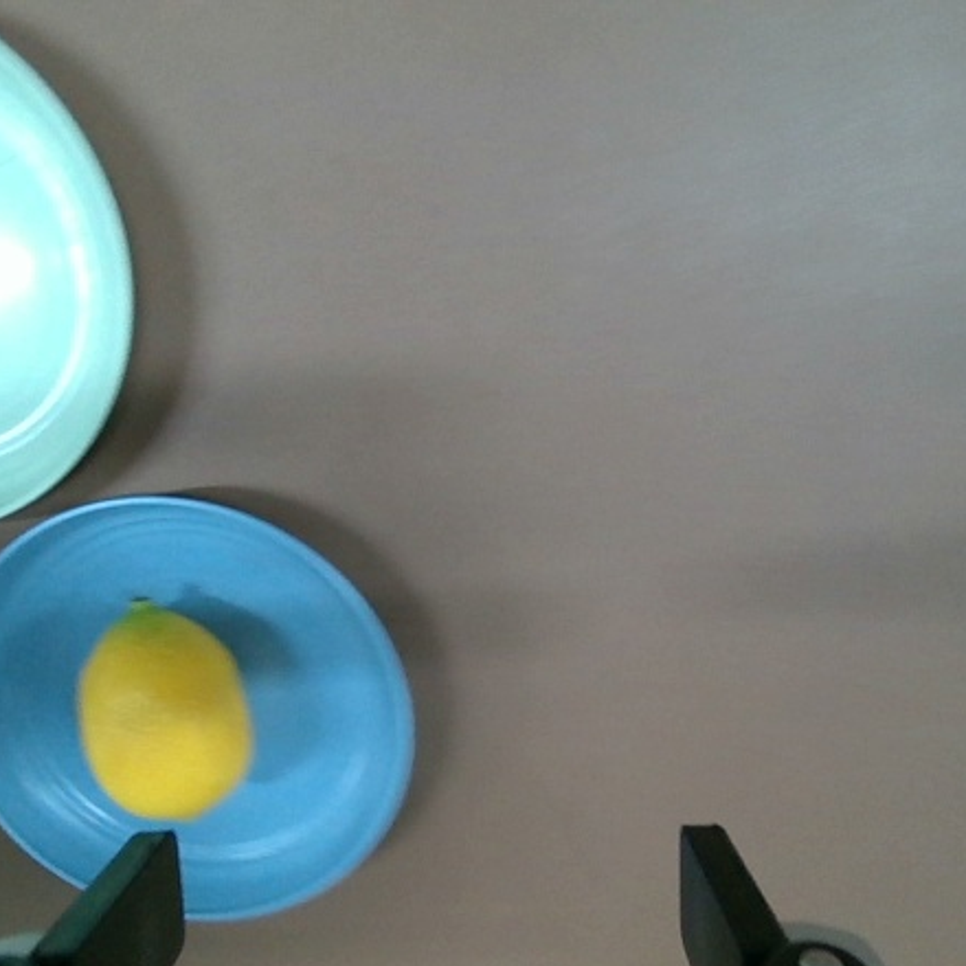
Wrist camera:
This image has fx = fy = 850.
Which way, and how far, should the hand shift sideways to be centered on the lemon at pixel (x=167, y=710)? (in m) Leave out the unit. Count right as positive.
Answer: -0.107
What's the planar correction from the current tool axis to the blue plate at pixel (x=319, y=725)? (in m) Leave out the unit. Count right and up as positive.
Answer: [-0.060, -0.047]
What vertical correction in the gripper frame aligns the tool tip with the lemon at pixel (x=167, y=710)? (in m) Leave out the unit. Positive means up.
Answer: -0.025
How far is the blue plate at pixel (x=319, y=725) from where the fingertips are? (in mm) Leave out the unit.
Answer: 211
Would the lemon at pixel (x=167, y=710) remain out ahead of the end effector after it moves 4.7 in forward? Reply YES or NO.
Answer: YES.
